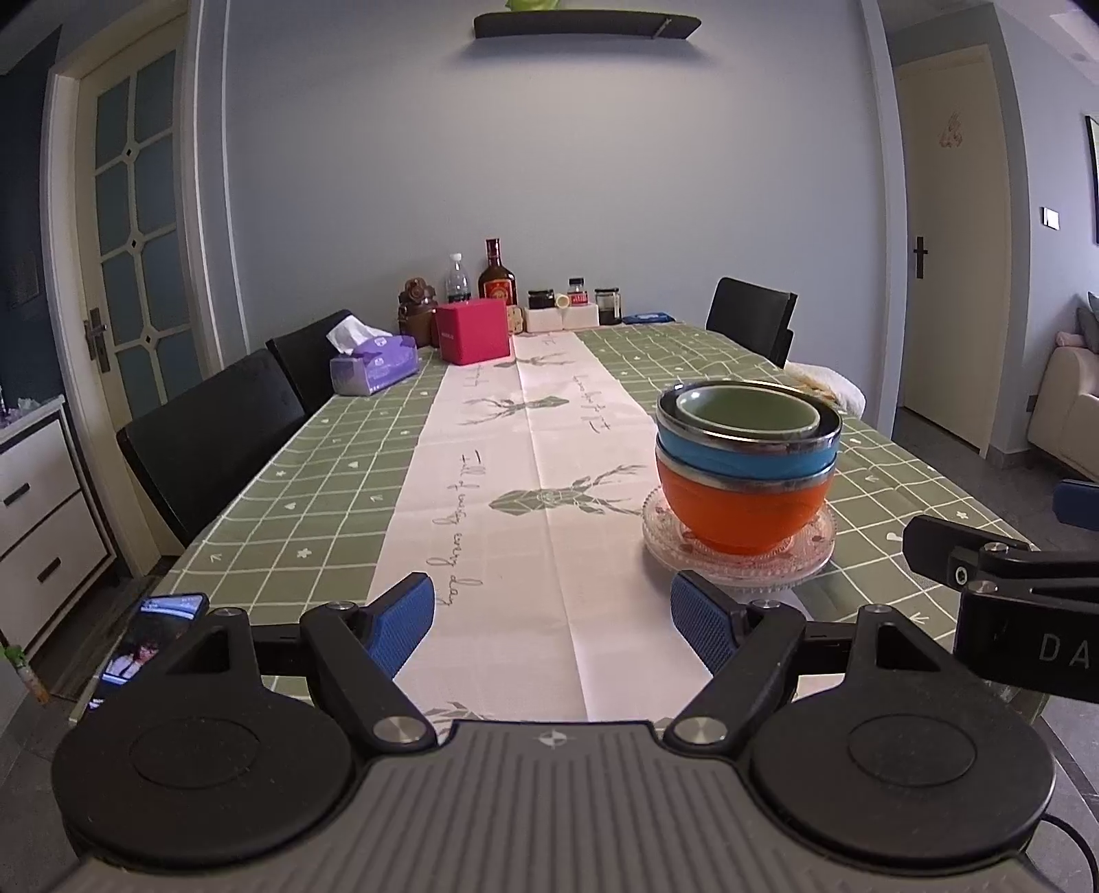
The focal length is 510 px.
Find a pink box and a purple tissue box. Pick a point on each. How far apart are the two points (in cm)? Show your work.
Pink box: pixel (471, 327), depth ≈ 100.8 cm
Purple tissue box: pixel (379, 360), depth ≈ 89.1 cm
Offset in the image plane ≈ 17.6 cm
Depth offset = 100.8 - 89.1 = 11.7 cm
Straight-line distance = √(offset in the image plane² + depth offset²) = √(17.6² + 11.7²) = 21.1 cm
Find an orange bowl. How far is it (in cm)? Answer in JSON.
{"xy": [742, 516], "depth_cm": 30.3}
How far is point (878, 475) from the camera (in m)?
0.458
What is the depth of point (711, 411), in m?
0.362
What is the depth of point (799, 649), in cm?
8.8
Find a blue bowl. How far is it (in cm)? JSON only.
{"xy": [719, 454], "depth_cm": 29.1}
